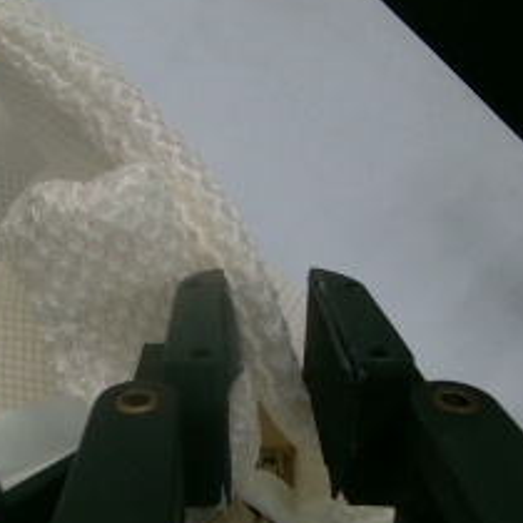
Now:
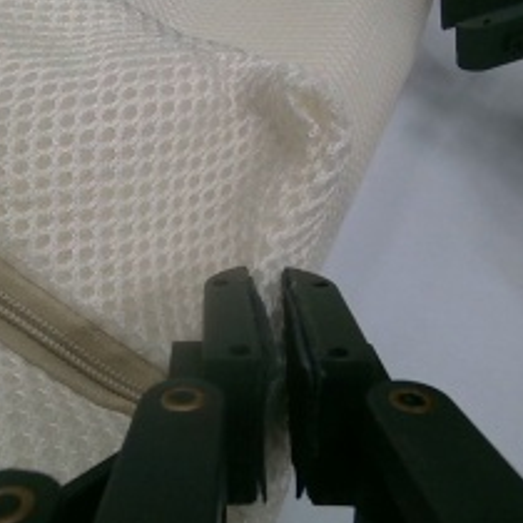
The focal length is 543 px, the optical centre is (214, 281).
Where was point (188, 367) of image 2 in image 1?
on the gripper
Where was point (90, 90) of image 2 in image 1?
hidden
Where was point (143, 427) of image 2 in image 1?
on the gripper
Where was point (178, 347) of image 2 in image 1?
on the gripper
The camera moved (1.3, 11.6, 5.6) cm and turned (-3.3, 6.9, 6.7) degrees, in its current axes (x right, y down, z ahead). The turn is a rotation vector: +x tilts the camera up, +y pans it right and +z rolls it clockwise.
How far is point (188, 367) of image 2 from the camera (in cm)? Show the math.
Same point in image 1: it moves with the camera, so can't triangulate
Depth ≈ 8.9 cm
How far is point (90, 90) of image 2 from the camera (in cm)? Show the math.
Same point in image 1: hidden, so can't triangulate
Depth ≈ 17.0 cm
